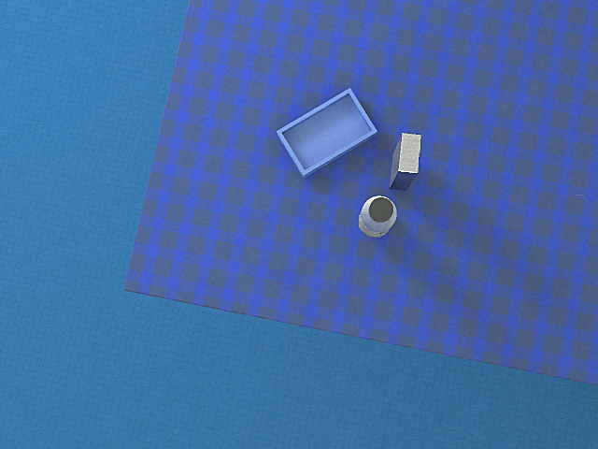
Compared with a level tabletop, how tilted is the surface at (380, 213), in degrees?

0°.

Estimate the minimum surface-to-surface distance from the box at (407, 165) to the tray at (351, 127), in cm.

3.6cm.

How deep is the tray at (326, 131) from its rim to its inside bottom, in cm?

1.5cm.

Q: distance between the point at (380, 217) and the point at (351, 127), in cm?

18.2cm.

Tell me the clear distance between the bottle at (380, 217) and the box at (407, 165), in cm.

2.7cm.

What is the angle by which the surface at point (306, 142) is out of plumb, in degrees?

90°.

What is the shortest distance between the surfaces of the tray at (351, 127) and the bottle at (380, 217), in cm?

8.0cm.

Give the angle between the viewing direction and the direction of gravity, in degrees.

7°.

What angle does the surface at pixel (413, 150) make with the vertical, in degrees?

90°.

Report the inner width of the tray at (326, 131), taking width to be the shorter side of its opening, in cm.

6.2cm.

